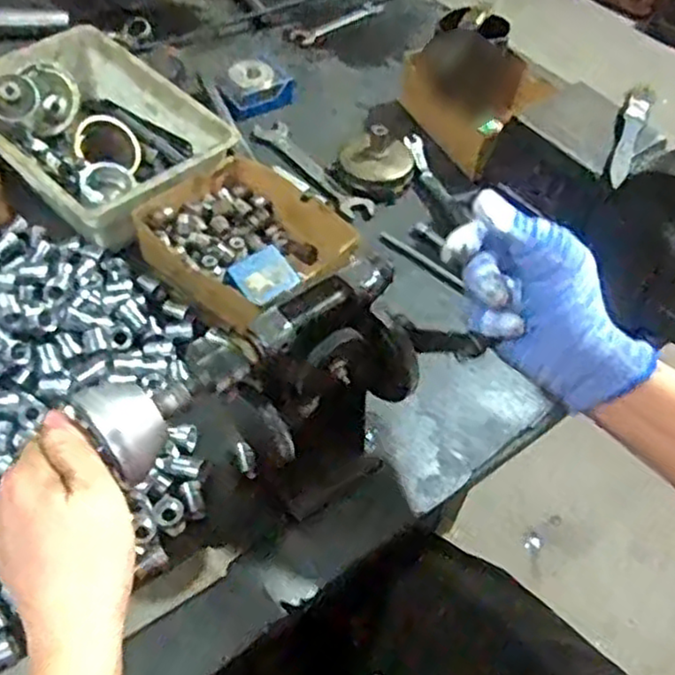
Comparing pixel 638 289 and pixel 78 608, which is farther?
pixel 638 289

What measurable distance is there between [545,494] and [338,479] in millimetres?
769

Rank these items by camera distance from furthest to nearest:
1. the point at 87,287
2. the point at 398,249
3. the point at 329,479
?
the point at 398,249
the point at 87,287
the point at 329,479

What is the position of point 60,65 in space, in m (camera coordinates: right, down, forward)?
(-0.278, -0.271, 0.730)

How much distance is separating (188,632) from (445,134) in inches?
22.99

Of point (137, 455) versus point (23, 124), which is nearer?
point (137, 455)

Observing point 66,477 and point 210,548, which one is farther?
point 210,548

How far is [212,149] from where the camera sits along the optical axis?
26.42 inches

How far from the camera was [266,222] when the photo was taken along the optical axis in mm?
664

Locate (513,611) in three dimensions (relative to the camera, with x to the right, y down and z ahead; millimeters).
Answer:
(151, 236, 590)

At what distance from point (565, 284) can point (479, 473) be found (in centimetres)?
19.8

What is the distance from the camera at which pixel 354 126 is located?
0.83 m

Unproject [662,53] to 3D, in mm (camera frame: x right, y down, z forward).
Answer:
(1002, -870, 2297)

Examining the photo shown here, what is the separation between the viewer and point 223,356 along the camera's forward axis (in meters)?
0.38

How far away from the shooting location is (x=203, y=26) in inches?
36.90

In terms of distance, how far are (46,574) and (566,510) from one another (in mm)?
1038

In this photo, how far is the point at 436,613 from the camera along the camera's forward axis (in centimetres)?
58.8

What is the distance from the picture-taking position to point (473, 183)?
743 millimetres

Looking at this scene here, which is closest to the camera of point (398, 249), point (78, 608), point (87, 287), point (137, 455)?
point (78, 608)

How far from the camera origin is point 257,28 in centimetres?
95.0

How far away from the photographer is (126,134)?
27.14 inches

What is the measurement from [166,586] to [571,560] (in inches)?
34.39

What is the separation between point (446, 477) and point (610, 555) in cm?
75.3
